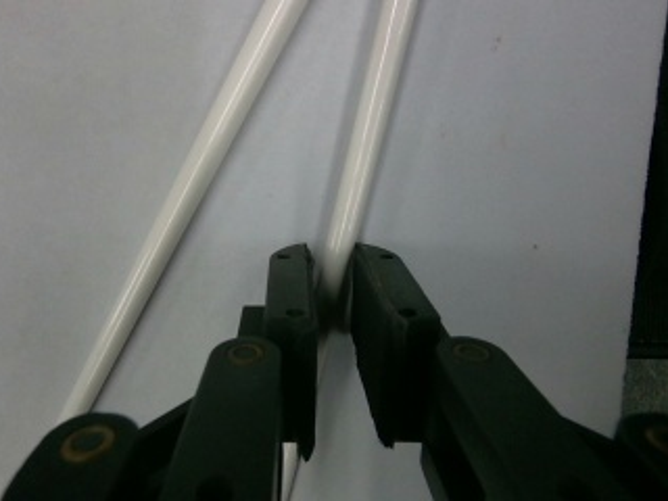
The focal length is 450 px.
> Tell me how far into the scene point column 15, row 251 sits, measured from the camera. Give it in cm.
10.9cm
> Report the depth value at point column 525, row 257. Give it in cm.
11.3cm
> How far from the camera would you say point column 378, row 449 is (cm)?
11.9cm
